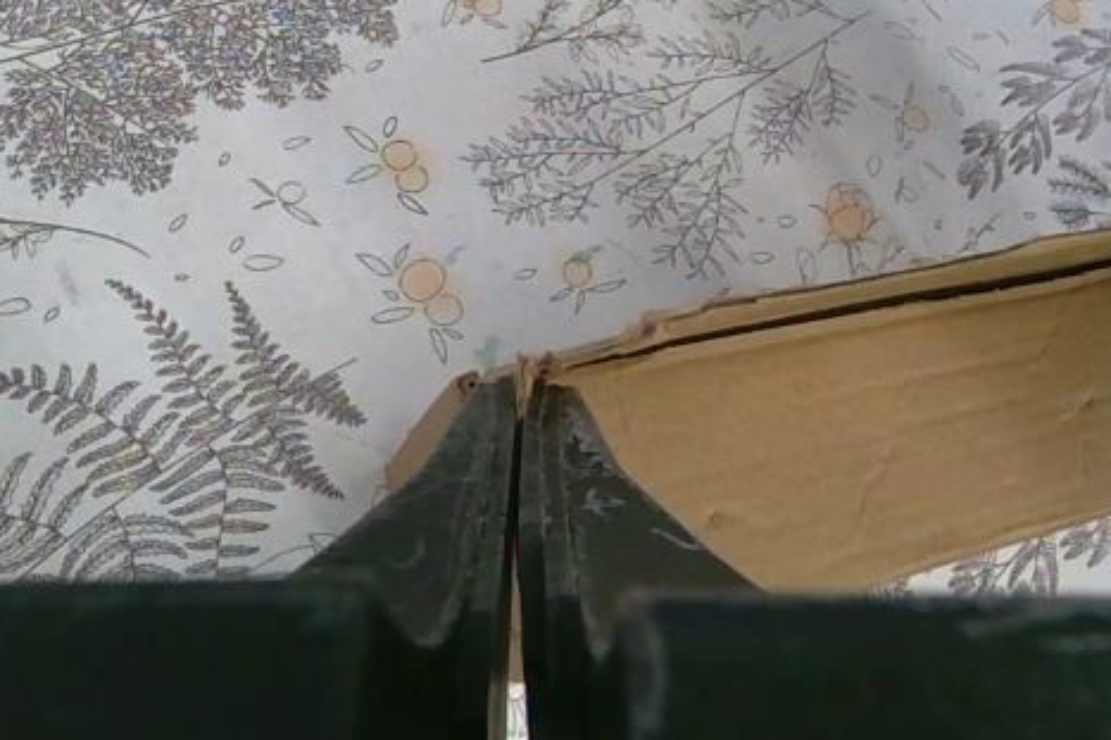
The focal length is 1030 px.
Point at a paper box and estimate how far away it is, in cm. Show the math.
Pixel: (895, 422)
Opposite edges: (965, 261), (1018, 539)
Span in pixels = √((1018 − 965)² + (539 − 261)²) = 283 px
Real span ≈ 5.2 cm
Depth = focal length × real span ÷ span in pixels = 1030 × 5.2 ÷ 283 = 18.9 cm
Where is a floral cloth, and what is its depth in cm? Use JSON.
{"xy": [110, 127], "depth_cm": 26.4}
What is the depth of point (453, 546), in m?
0.084
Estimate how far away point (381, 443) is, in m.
0.255
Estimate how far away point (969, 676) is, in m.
0.031
